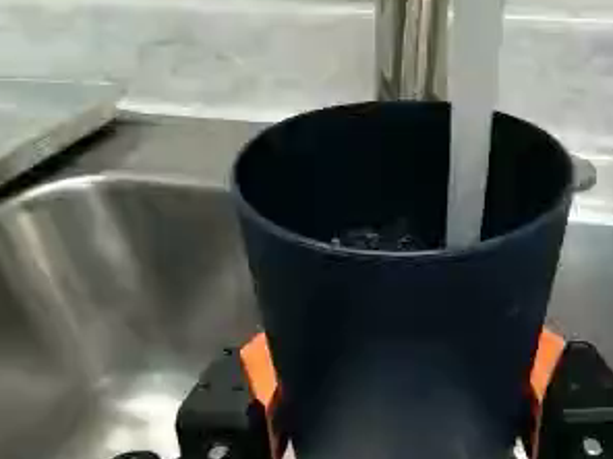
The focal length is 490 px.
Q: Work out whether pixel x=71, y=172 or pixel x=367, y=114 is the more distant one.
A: Pixel x=71, y=172 sits farther back.
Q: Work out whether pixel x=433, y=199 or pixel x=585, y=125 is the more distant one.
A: Pixel x=585, y=125 sits farther back.
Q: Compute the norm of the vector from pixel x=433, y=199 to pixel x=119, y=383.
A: About 38.6 centimetres.
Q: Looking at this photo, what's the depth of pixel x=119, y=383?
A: The camera is 44.6 centimetres from pixel x=119, y=383.
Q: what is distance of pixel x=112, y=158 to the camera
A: Maybe 41.3 centimetres.
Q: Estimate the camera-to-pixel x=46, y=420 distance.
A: About 40.5 centimetres from the camera.
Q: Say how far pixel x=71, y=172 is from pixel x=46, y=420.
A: My estimate is 18.5 centimetres.
